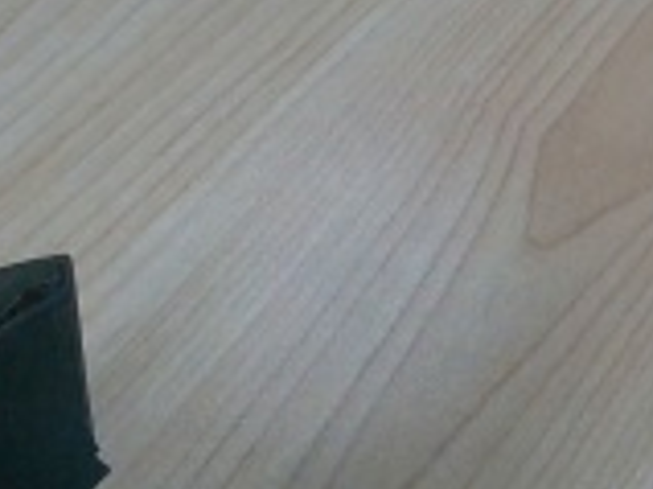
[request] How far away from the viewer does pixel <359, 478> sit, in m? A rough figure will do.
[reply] 0.12
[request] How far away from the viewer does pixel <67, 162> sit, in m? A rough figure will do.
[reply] 0.16
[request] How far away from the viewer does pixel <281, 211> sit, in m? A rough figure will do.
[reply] 0.15
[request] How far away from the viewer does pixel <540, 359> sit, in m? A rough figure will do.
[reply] 0.13
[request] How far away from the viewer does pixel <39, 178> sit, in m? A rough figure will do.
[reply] 0.15
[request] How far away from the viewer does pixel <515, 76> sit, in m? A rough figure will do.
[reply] 0.16
